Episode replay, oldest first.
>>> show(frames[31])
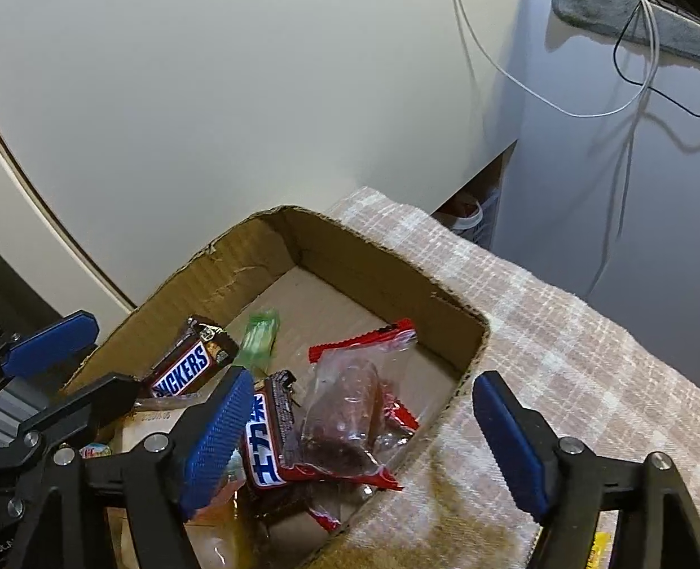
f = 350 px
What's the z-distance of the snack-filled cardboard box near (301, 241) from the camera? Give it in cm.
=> 24.4
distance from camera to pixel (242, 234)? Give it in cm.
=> 22.5
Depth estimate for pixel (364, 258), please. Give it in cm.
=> 19.9
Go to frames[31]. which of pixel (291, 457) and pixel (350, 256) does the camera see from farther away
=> pixel (350, 256)
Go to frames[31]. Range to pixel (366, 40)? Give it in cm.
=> 24.1
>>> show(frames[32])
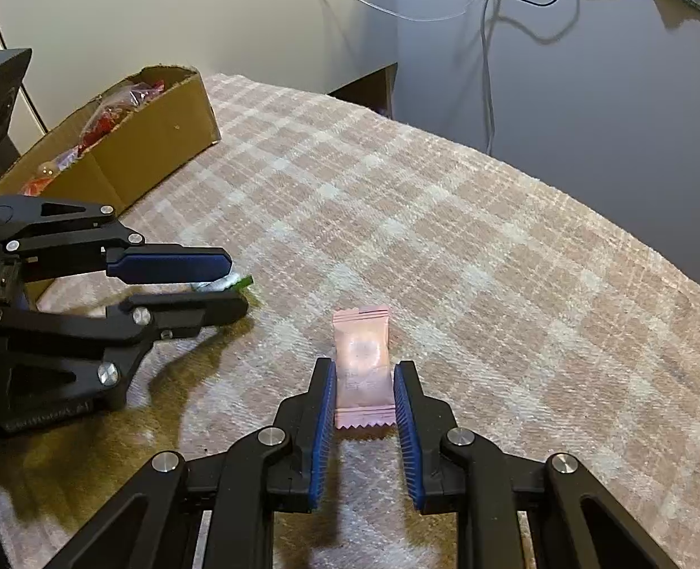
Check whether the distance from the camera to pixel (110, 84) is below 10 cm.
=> no
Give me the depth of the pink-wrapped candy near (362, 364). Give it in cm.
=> 12.6
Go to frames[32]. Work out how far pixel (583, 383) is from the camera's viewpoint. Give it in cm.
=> 11.8
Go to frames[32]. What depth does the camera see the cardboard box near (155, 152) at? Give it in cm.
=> 21.4
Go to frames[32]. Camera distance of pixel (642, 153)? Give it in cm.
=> 37.0
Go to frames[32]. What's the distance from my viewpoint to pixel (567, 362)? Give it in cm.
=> 12.4
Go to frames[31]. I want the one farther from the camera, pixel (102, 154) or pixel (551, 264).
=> pixel (551, 264)
